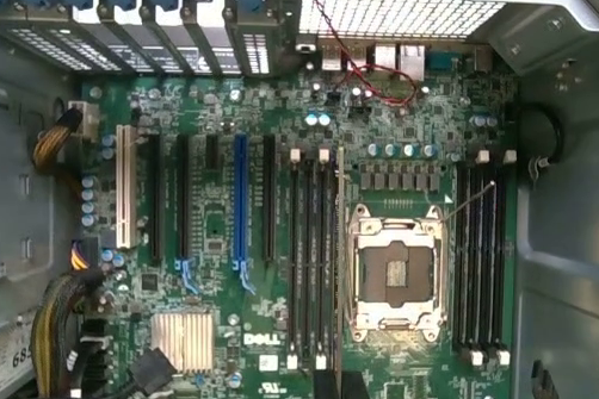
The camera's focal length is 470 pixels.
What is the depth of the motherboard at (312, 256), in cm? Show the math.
Actual size ~ 29.9 cm
Edge pixels: (114, 269), (513, 243)
Size in pixels = sqrt((513 - 114)**2 + (269 - 243)**2) = 400 px
Distance = focal length * actual size / size in pixels = 470 * 29.9 / 400 = 35.1 cm
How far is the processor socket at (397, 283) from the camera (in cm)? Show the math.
Actual size ~ 8.4 cm
Edge pixels: (397, 218), (397, 329)
Size in pixels = 329 - 218 = 111 px
Distance = focal length * actual size / size in pixels = 470 * 8.4 / 111 = 35.6 cm
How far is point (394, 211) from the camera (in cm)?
35.1
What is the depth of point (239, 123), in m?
0.345
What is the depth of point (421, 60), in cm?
31.9
